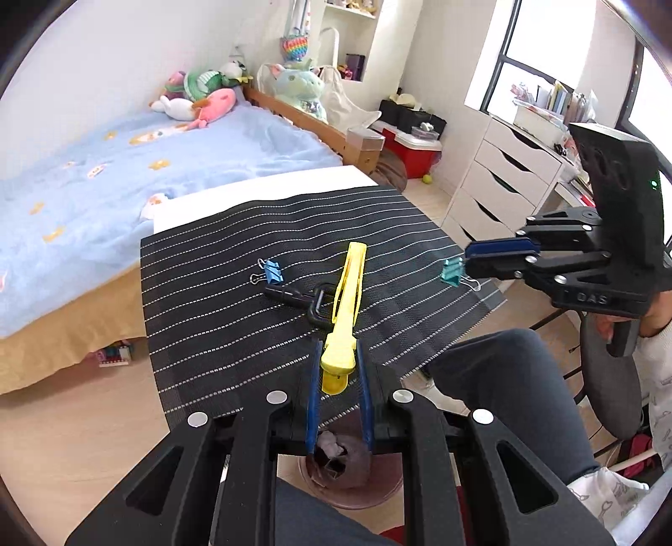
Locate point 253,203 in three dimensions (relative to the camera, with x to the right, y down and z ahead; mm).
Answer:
(-125, -117, 347)

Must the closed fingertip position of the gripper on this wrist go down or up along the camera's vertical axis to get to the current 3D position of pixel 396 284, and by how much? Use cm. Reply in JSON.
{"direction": "up", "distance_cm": 3.4}

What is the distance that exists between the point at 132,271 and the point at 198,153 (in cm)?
43.7

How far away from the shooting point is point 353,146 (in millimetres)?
509

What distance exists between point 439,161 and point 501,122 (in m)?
0.92

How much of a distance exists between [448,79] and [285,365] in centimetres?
189.0

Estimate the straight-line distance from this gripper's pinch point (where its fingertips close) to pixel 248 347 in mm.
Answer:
121

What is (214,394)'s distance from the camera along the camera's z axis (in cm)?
18.4

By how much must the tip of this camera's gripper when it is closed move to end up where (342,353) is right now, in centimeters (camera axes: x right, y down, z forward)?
(0.1, -0.5, -2.2)

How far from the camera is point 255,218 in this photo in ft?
1.07

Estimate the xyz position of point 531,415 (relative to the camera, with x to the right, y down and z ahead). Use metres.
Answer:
(0.249, 0.170, 0.234)

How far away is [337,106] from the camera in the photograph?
47.43 inches

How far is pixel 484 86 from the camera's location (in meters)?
1.15

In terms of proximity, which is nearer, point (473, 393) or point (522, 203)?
point (473, 393)

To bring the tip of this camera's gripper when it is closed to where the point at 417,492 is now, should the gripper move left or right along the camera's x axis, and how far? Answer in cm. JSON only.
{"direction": "right", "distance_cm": 1.8}

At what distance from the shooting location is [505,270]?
0.15 m

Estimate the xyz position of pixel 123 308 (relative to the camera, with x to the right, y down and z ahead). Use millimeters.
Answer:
(-463, 51, 408)

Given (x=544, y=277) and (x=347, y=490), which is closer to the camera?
(x=544, y=277)

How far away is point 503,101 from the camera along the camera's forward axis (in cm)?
116.3

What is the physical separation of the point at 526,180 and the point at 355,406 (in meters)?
0.96

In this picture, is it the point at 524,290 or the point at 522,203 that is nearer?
the point at 522,203

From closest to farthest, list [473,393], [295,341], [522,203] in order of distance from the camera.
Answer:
[295,341]
[473,393]
[522,203]

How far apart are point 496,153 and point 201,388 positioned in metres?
1.09

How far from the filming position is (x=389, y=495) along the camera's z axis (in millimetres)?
355

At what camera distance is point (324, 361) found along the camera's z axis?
0.10 m

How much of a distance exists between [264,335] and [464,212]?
1.05m

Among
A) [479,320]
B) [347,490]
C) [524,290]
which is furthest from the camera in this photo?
[524,290]
